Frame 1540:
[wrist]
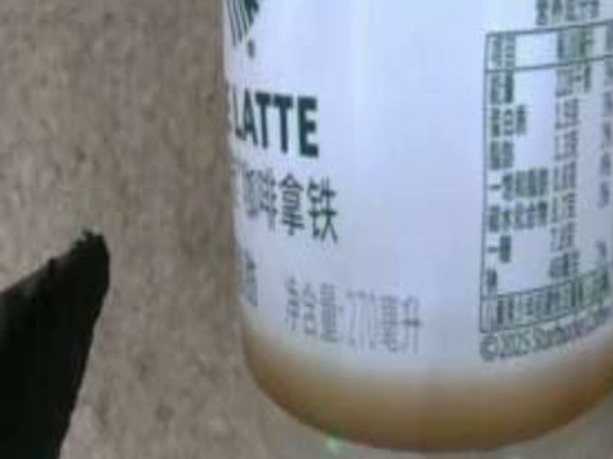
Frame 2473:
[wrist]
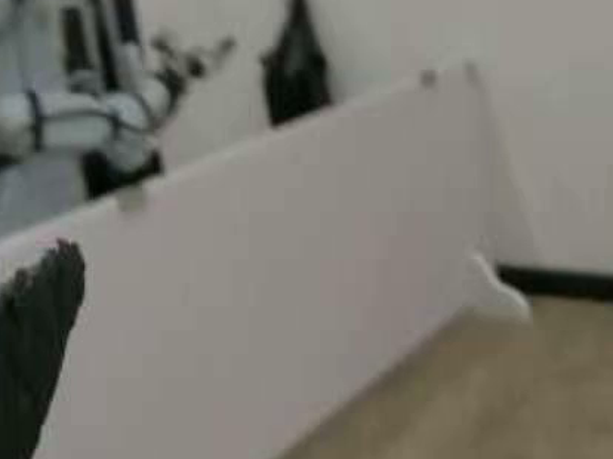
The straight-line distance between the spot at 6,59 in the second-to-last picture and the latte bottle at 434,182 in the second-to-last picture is 3.3 inches.
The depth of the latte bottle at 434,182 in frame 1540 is 3.4 inches.
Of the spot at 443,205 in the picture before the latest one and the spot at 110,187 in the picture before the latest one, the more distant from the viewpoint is the spot at 110,187 in the picture before the latest one.
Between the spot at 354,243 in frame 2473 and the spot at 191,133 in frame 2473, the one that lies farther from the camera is the spot at 191,133 in frame 2473.
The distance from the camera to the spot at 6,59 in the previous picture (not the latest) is 5.1 inches.
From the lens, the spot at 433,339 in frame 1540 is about 3.5 inches away.
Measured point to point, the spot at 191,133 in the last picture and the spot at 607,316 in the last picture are 56.4 inches apart.
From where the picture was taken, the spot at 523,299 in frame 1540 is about 3.5 inches away.
